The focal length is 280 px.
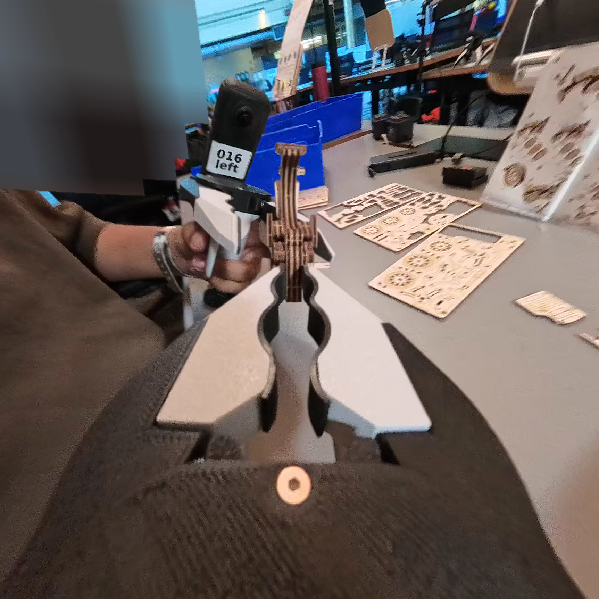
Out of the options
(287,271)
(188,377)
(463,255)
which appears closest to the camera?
(188,377)

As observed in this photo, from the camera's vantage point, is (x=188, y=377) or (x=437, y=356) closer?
(x=188, y=377)

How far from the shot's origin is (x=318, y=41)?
14.844 feet

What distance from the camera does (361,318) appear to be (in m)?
0.10

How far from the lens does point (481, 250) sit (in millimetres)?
327

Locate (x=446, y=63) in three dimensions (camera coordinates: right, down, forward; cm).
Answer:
(112.1, -182.2, 212.7)

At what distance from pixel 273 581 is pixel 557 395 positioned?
0.780 feet

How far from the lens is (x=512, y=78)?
0.38 metres

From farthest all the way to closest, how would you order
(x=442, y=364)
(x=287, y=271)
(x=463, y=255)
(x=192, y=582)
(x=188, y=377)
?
1. (x=463, y=255)
2. (x=442, y=364)
3. (x=287, y=271)
4. (x=188, y=377)
5. (x=192, y=582)

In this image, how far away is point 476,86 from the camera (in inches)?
76.01

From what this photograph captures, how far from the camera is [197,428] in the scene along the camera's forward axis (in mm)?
64

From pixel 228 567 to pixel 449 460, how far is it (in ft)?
0.15

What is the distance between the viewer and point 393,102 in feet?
2.55

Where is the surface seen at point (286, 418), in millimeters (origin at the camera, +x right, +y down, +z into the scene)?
(-11, 94, 224)

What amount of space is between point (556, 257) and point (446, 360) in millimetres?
185

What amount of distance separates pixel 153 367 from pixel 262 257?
0.642 feet

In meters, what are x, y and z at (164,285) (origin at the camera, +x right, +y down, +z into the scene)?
(-0.201, -0.021, 0.410)

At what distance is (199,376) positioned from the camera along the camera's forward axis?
0.246 feet

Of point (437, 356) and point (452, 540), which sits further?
point (437, 356)

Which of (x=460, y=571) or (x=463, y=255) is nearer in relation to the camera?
(x=460, y=571)

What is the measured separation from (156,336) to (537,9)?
0.61m

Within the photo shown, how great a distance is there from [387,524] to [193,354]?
6.0cm

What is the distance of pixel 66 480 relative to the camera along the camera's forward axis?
54 millimetres
